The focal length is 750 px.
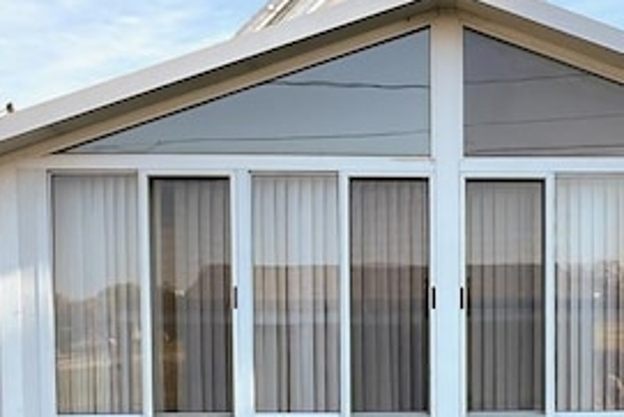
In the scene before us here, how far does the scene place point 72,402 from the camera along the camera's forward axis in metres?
4.60

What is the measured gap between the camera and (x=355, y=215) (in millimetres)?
4421

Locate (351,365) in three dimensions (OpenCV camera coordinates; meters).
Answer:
(0.24, 0.91, 4.40)

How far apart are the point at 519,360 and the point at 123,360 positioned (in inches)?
90.3

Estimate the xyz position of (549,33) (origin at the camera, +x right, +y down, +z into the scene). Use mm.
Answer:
(1361, -1006, 4156)

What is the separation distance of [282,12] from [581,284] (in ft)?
18.4

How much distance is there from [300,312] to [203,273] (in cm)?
60

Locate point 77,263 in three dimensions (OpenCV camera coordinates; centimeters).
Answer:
(-131, 32, 461)

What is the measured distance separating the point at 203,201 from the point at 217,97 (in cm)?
60

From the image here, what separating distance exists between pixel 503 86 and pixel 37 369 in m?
3.11

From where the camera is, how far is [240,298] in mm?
4487

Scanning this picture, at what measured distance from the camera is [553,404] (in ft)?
13.9

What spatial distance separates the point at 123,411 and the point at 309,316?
1185 millimetres

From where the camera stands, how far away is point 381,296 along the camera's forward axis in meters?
4.41

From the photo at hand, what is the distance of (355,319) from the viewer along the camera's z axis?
4423 mm

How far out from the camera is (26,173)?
15.0 ft

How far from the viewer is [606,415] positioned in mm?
4207

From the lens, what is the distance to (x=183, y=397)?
4.55m
